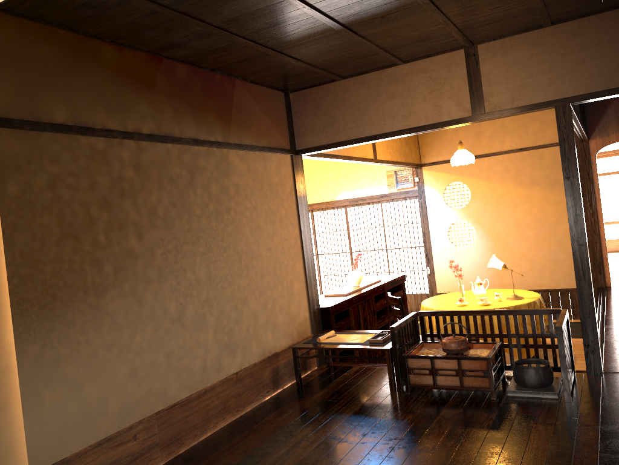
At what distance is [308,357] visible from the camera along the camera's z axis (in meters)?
4.44

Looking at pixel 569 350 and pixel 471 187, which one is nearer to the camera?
pixel 569 350

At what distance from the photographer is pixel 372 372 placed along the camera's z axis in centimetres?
465

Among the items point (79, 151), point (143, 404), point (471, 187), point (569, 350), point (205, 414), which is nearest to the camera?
point (79, 151)

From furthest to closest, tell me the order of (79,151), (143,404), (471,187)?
(471,187) > (143,404) > (79,151)

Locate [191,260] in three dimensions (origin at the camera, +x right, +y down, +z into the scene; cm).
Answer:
(-81, 30, 371)

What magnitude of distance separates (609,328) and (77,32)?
518cm

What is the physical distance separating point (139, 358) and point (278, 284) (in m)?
1.60

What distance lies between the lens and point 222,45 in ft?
11.8

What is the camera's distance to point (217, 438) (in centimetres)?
358

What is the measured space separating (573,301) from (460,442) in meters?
5.25

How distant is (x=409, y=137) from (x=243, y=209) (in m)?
4.49

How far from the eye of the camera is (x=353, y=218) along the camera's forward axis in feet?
37.3

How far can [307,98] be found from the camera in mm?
5009

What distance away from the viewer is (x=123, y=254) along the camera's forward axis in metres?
3.20

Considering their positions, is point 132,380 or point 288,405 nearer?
point 132,380

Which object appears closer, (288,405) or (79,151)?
(79,151)

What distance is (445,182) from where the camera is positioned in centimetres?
830

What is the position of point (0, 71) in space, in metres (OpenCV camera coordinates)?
(-1.54, -0.72, 2.66)

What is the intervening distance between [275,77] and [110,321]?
8.07 feet

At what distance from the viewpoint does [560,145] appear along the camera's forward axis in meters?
3.98

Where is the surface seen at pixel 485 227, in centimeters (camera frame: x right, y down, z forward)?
(264, 16, 805)

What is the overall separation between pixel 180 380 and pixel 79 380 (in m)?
0.77
